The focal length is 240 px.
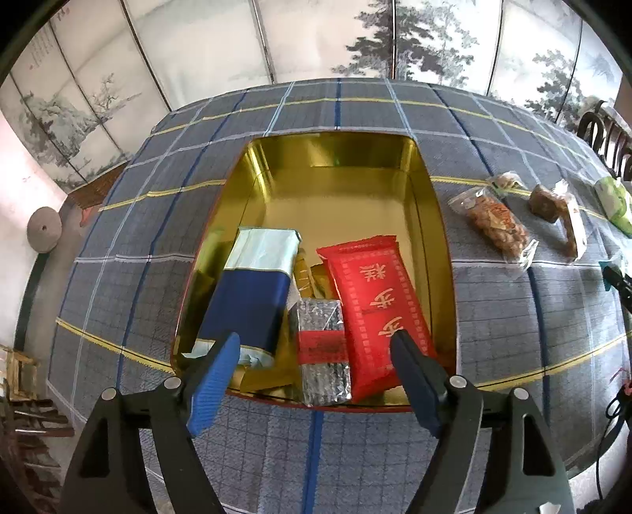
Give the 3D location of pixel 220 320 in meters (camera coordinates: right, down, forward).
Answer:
(-0.063, 0.034, 0.150)

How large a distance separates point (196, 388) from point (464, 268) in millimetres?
214

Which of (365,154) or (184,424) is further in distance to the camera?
(365,154)

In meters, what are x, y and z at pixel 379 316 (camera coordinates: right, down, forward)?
(0.039, 0.029, 0.144)

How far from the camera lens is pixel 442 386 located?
0.218 ft

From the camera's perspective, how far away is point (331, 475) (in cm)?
12.6

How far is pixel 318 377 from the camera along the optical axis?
0.118 meters

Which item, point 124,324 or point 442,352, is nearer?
point 442,352

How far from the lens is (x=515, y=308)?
16.2 cm

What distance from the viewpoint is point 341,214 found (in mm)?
228

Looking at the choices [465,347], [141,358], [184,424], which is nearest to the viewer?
[184,424]

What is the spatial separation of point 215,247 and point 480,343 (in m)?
0.230

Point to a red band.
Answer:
(322, 348)

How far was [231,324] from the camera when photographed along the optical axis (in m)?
0.148

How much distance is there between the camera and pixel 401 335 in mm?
94

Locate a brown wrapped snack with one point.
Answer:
(553, 206)

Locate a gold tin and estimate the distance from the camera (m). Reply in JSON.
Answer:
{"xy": [431, 190], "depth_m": 0.171}

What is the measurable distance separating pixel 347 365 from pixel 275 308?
6.0 cm

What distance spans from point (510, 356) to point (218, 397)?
212mm

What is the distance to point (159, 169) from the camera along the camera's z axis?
0.325 meters
